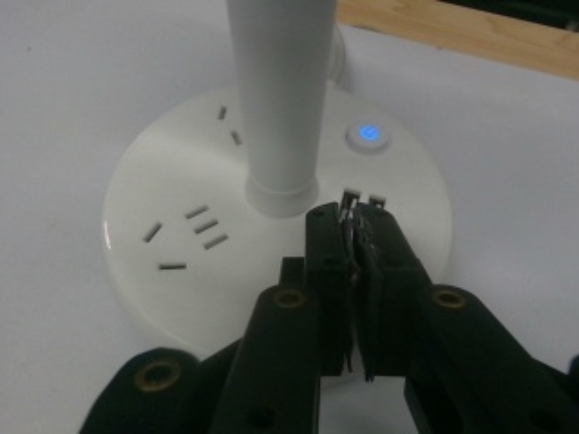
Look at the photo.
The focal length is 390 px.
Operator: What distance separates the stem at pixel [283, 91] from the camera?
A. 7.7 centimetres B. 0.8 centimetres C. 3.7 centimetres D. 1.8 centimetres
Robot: A
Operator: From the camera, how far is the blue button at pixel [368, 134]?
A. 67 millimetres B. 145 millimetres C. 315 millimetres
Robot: B
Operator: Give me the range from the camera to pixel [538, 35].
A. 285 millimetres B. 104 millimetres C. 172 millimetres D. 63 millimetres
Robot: A
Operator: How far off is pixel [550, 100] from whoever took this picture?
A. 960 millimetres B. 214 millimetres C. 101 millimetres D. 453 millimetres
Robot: B
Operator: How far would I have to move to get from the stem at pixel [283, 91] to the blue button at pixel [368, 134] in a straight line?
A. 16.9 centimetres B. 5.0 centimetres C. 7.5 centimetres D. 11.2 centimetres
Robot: C
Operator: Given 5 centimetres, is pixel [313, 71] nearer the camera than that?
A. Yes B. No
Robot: B
